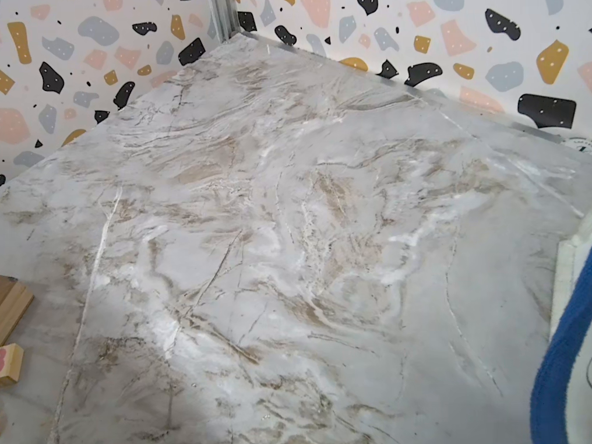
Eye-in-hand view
From this vantage point, how far off is the spot at pixel (x=364, y=388)?
Options: 12 inches | 23 inches | 46 inches
12 inches
Quick one: the spot at pixel (x=471, y=148) or the spot at pixel (x=73, y=434), which is farther out from the camera?
Options: the spot at pixel (x=471, y=148) | the spot at pixel (x=73, y=434)
the spot at pixel (x=471, y=148)
how about the spot at pixel (x=325, y=168), is it farther than 8 inches from the camera
Options: Yes | No
Yes
Guess how far the spot at pixel (x=197, y=225) is from the lens.
Options: 29 inches | 16 inches
16 inches
i need the depth for the spot at pixel (x=171, y=313)
Options: 14 inches | 7 inches
14 inches
Camera distance of the spot at pixel (x=538, y=101)?
Options: 12 inches | 8 inches | 19 inches
19 inches
In the actual world, the spot at pixel (x=325, y=168) is how far from the spot at pixel (x=471, y=148)?
Options: 6 inches | 4 inches | 3 inches
6 inches
